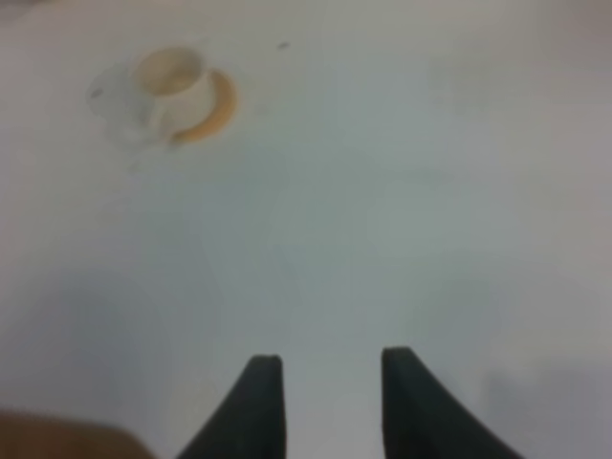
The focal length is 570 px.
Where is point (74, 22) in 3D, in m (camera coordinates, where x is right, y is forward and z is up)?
(-0.193, 0.488, 0.177)

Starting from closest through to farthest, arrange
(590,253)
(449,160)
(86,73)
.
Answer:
(590,253) → (449,160) → (86,73)

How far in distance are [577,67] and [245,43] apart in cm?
25.1

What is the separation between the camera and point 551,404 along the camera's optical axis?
29.5 centimetres

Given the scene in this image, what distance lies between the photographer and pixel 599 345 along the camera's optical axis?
31.0 cm

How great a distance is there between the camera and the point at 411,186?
375 mm

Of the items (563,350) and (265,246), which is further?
(265,246)

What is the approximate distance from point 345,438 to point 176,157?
0.221m

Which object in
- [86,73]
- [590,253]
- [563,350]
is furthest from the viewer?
[86,73]

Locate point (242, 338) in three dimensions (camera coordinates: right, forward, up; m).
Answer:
(-0.035, 0.326, -0.059)

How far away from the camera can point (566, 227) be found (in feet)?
1.155

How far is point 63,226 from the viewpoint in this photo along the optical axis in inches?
15.01

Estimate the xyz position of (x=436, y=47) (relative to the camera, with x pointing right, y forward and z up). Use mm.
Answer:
(102, 446, 143)

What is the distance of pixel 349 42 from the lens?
17.91 inches

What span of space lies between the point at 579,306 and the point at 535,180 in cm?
8.9

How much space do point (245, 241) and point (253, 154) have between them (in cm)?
7.1

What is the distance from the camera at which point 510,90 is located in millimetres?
417

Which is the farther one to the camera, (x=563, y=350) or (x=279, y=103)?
(x=279, y=103)

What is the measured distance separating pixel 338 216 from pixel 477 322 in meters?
0.105

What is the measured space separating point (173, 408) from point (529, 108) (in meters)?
0.306

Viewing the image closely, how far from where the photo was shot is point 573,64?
1.408ft

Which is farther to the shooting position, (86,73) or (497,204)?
(86,73)

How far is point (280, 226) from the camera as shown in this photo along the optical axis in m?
0.365
